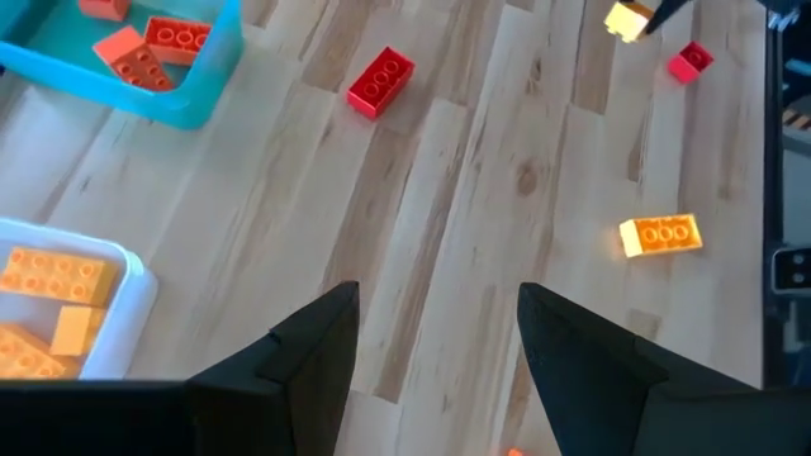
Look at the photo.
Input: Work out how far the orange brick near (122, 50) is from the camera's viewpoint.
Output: about 305 mm
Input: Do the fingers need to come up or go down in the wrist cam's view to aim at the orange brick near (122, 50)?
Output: up
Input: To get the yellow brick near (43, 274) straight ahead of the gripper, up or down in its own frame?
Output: down
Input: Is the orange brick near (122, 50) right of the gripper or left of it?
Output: left
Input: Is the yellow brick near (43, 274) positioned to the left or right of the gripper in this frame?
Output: left
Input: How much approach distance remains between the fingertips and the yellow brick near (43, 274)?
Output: about 169 mm
